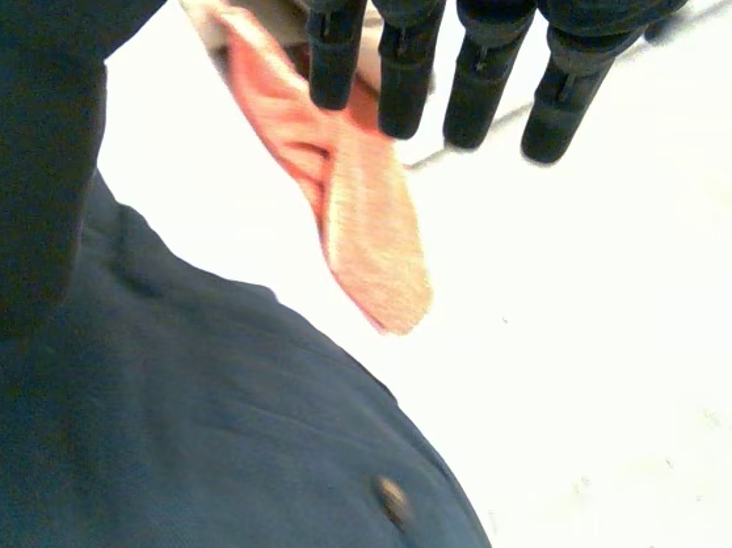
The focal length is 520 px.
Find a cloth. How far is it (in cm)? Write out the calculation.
Location: (343, 163)
Edges: (269, 35), (424, 313)
Size in pixels = √((424 - 269)² + (313 - 35)²) = 318 px
Physical size ≈ 27.0 cm
Depth = focal length · physical size / size in pixels = 520 · 27.0 / 318 = 44.2 cm
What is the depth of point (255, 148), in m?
0.42
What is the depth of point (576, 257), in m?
0.70
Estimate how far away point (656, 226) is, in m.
0.66
